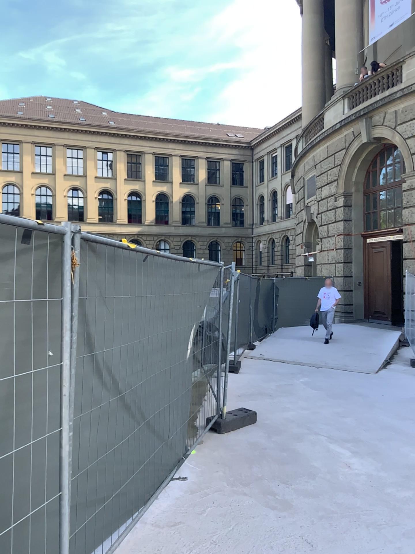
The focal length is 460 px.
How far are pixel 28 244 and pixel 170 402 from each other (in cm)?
269

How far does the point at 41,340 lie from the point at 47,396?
1.17 ft

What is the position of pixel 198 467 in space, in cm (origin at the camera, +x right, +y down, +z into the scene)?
(-7, 179, 421)

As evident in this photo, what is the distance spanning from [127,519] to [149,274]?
1698mm

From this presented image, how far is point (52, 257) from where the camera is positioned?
2.14 meters

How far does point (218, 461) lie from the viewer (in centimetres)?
438

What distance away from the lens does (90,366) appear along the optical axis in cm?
263

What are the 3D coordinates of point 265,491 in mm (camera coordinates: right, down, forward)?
(488, 1812, 3805)

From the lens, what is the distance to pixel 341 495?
378cm

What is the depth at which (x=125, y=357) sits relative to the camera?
3291mm

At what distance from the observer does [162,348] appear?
4031 mm

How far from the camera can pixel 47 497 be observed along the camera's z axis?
7.83 feet

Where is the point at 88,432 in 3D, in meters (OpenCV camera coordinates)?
(-0.73, 0.99, 2.84)

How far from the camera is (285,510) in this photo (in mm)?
3502

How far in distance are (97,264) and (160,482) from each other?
2.15m

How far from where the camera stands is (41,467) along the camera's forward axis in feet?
7.86
